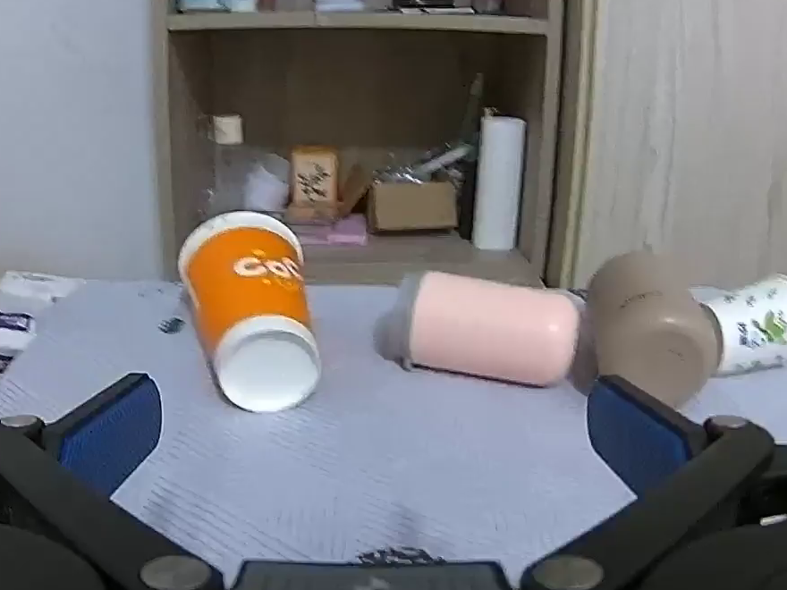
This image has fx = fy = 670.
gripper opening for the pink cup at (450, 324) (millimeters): 59
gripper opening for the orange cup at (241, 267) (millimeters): 69
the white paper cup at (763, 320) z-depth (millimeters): 390
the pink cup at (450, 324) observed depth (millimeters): 402
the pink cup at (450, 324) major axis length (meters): 0.113
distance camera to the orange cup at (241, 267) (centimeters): 40.9
